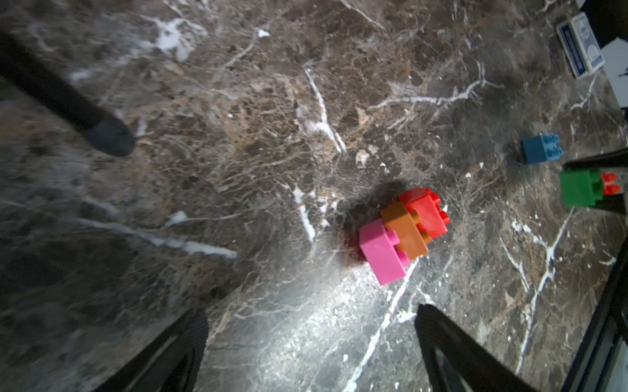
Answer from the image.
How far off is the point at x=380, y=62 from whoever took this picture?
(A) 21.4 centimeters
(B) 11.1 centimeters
(A) 21.4 centimeters

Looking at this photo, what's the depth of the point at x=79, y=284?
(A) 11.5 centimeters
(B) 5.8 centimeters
(A) 11.5 centimeters

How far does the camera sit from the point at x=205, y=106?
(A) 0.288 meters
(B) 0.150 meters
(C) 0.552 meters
(B) 0.150 meters

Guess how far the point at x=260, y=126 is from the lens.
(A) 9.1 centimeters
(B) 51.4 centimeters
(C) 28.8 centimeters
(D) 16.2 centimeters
(D) 16.2 centimeters

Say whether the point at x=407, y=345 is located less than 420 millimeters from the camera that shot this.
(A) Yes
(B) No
(A) Yes

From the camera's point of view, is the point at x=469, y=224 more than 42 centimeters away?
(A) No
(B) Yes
(A) No

